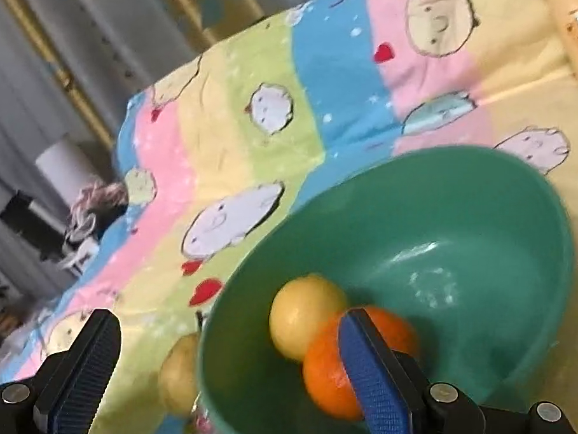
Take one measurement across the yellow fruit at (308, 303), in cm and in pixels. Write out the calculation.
Real span ≈ 5.0 cm
Edge pixels: (274, 344), (328, 280)
Apparent span = √((328 - 274)² + (344 - 280)²) = 84 px
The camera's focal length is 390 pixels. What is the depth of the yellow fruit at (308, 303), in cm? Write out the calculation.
Distance from the camera = focal length × real span / apparent span = 390 × 5.0 / 84 = 23.2 cm
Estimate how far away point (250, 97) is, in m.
0.57
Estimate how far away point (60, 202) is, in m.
1.59
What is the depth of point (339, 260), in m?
0.28
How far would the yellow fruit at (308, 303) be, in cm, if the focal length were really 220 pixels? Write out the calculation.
Distance from the camera = focal length × real span / apparent span = 220 × 5.0 / 84 = 13.1 cm
